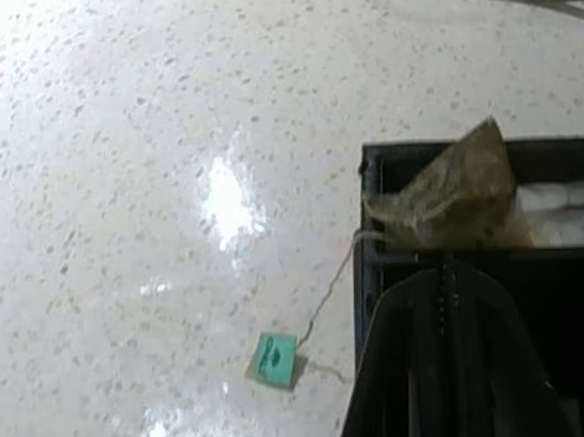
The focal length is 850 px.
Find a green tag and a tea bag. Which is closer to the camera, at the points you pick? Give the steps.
Green tag: pixel (275, 349), depth ≈ 33.7 cm
Tea bag: pixel (442, 212), depth ≈ 24.9 cm
Compare the depths: 24.9 < 33.7
Closer: tea bag
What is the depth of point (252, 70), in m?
0.413
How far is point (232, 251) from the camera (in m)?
0.365
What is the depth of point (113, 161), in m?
0.392
